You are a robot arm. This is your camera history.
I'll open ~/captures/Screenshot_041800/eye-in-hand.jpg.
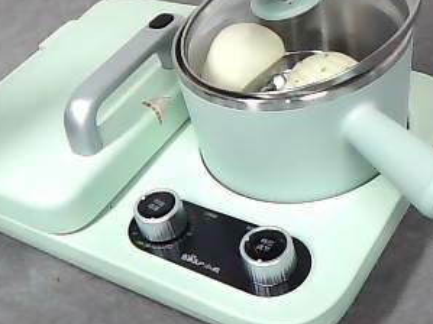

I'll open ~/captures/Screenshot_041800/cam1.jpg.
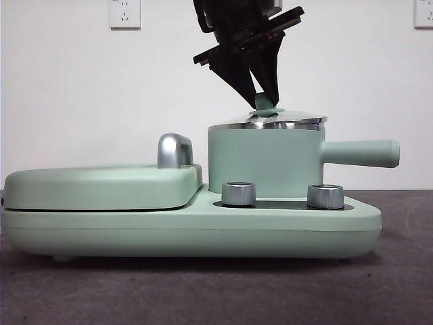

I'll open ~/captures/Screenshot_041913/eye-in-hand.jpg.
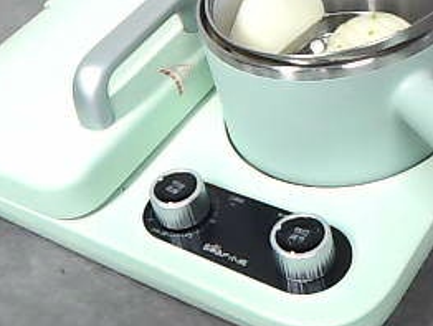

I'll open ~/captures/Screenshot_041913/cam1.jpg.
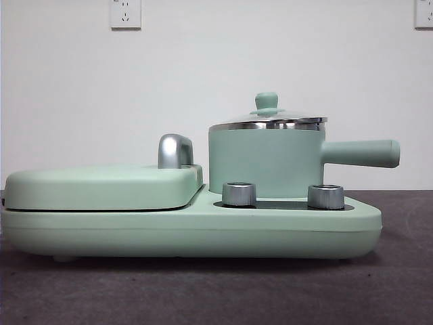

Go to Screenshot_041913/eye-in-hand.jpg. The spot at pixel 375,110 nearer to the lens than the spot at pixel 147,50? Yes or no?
Yes.

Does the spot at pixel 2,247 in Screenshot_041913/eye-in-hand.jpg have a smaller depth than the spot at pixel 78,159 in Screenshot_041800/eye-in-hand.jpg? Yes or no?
No.

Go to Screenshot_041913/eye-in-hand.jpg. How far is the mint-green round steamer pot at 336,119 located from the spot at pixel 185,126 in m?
0.135 m.

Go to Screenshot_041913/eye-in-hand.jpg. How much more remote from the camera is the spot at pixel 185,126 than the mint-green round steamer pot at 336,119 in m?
0.105 m.

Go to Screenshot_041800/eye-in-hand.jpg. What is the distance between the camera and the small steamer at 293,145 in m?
0.404 m.

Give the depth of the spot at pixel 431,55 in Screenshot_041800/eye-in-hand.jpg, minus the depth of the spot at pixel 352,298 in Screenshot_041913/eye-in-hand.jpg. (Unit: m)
0.242 m.

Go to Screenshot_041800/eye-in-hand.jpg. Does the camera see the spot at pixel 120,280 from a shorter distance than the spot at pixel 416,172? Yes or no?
No.

